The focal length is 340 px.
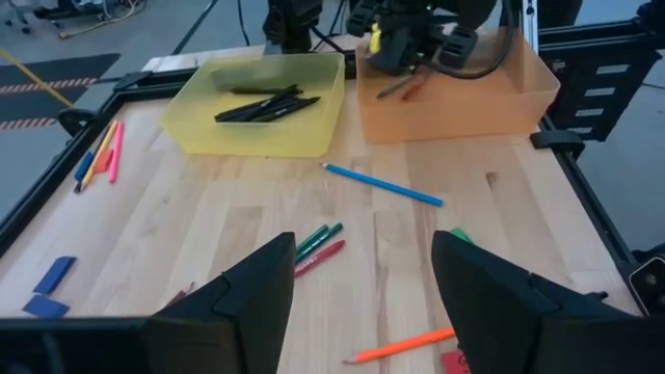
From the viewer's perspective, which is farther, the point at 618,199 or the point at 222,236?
the point at 618,199

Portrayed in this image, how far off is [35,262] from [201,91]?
34.0 centimetres

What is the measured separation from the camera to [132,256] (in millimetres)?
412

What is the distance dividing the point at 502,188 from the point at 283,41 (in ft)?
1.38

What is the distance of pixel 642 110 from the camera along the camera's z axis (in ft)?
5.25

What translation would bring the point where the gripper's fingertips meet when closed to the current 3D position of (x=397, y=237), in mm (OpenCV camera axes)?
(60, 33, 268)

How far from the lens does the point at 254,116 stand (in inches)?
21.69

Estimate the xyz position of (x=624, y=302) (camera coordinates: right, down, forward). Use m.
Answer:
(0.261, 0.101, 0.300)

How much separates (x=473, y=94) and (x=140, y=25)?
403.6 cm

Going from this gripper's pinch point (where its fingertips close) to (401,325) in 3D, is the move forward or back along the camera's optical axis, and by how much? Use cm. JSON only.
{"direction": "forward", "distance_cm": 20.5}

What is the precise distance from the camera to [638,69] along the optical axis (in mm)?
565

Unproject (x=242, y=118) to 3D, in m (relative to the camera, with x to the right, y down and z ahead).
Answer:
(-0.151, -0.117, 0.547)

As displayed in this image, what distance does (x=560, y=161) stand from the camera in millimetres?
420

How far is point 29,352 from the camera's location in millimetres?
35

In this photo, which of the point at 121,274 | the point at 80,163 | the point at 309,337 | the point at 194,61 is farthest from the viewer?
the point at 194,61

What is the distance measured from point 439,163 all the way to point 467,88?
0.558ft

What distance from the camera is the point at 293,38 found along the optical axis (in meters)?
0.58

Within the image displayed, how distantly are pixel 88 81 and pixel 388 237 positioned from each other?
3.33m

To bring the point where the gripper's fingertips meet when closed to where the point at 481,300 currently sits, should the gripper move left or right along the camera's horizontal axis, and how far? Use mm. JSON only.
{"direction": "right", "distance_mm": 24}

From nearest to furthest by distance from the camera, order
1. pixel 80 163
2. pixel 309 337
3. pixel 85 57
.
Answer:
pixel 309 337
pixel 80 163
pixel 85 57

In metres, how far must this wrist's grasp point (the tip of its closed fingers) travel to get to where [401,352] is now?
0.23

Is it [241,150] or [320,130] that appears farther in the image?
[241,150]

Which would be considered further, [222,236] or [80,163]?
[80,163]

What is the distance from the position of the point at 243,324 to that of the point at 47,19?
220.93 inches

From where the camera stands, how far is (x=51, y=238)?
0.45 meters

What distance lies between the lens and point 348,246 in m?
0.38

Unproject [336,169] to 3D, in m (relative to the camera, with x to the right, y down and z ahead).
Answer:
(0.001, -0.029, 0.456)
